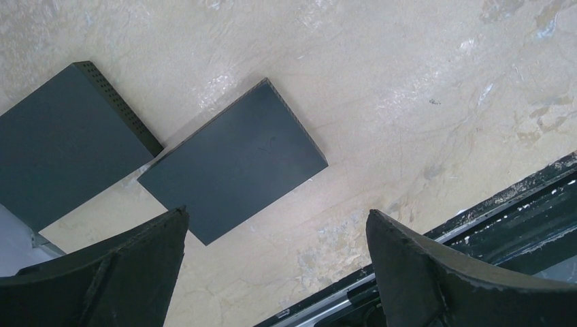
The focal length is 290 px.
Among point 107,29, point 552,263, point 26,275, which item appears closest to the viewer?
point 26,275

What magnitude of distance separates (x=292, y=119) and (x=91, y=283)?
0.21 m

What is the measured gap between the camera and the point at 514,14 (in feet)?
0.85

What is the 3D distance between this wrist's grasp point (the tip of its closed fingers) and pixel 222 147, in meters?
0.14

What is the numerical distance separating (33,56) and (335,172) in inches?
11.81

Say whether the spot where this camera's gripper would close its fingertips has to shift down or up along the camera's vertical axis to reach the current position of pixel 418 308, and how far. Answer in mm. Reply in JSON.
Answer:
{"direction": "down", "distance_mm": 19}

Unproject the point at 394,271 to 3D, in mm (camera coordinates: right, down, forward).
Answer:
(37, 39, 108)

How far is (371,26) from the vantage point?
0.26 metres

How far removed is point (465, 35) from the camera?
26.5 centimetres

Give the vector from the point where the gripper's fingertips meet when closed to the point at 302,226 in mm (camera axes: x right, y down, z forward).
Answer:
(19, 46, 192)

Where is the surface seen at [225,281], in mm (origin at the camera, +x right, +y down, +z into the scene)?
(-85, 145, 368)

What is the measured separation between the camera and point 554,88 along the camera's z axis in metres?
0.29

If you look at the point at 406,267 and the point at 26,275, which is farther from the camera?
the point at 406,267

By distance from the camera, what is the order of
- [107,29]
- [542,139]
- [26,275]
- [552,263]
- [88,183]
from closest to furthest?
1. [26,275]
2. [107,29]
3. [88,183]
4. [542,139]
5. [552,263]

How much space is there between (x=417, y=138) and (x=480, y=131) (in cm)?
6.7

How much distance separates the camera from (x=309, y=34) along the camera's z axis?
0.26 meters

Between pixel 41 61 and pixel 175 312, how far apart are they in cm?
32.2

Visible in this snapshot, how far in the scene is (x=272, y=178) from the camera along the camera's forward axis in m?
0.29

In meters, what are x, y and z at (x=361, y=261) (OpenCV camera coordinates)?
(0.086, 0.119, 0.364)

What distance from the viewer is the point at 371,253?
13.8 cm

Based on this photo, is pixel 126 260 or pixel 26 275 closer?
pixel 26 275

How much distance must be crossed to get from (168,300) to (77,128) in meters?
0.21

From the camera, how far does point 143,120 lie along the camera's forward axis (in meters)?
0.28

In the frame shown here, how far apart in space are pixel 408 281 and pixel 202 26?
253mm

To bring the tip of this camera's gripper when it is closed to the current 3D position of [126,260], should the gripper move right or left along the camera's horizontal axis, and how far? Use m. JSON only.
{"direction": "left", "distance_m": 0.043}

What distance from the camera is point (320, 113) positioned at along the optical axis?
0.945 ft

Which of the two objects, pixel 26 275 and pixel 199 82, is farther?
pixel 199 82
